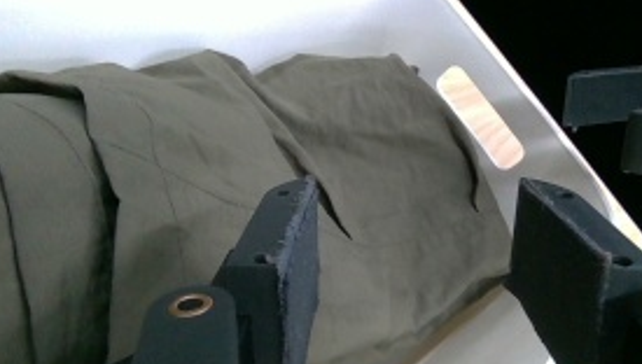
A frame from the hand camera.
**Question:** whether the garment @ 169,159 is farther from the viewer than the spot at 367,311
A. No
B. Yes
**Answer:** A.

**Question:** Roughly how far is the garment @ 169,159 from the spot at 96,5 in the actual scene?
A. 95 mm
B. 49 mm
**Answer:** A.

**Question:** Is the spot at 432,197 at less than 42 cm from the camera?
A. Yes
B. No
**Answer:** A.

